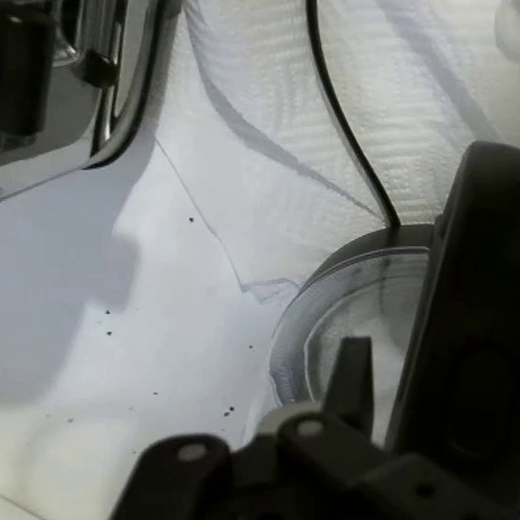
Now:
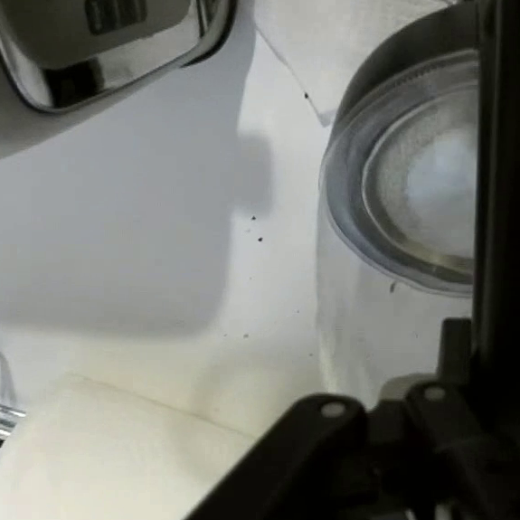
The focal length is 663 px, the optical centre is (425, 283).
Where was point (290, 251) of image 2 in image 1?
[137, 351]
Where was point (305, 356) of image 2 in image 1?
[127, 453]
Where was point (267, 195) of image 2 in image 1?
[125, 293]
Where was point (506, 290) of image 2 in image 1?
moved
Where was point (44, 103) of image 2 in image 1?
out of view
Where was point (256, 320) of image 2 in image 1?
[85, 408]
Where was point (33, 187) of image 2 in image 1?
out of view
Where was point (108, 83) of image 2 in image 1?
out of view
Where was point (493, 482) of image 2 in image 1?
on the gripper
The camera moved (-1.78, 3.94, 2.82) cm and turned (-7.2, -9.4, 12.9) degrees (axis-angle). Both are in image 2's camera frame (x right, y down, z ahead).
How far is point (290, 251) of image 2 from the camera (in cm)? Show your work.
Match in image 1: (137, 351)
Lens distortion: small
Corrected for the turn = (137, 351) rotated by (7.2, 9.4, -12.9) degrees = (272, 313)
Parallax in y = 313 - 251 = 62 px
Pixels from centre = 313 - 283 = 30 px
Depth = (focal length * move down - pixels from centre * move ahead) / parallax = (663 * 3.94 - 30 * 2.82) / 62 = (2612.22 - 84.6) / 62 = 2527.62 / 62 = 40.8 cm
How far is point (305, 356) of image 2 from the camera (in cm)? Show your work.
Match in image 1: (127, 453)
Lens distortion: small
Corrected for the turn = (127, 453) rotated by (7.2, 9.4, -12.9) degrees = (287, 406)
Parallax in y = 406 - 356 = 50 px
Pixels from centre = 406 - 283 = 123 px
Depth = (focal length * move down - pixels from centre * move ahead) / parallax = (663 * 3.94 - 123 * 2.82) / 50 = (2612.22 - 346.86) / 50 = 2265.36 / 50 = 45.3 cm
